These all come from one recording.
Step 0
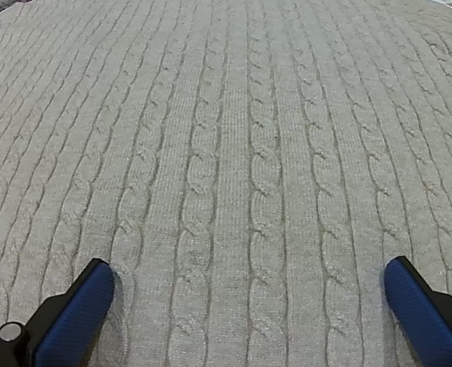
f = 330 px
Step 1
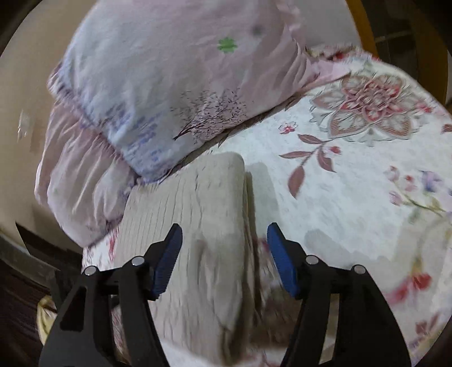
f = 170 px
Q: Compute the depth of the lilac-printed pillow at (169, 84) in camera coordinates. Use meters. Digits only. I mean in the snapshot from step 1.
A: 0.211
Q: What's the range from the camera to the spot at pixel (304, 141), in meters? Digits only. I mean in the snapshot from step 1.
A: 0.197
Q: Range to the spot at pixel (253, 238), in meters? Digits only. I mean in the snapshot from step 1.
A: 0.178
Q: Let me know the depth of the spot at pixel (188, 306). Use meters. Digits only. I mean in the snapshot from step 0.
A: 0.109
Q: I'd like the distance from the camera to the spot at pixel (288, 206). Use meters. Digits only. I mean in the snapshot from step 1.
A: 0.172
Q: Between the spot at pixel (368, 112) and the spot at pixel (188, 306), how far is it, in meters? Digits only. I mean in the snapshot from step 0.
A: 0.137
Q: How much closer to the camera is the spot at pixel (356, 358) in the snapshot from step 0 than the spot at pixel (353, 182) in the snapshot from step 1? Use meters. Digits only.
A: 0.045
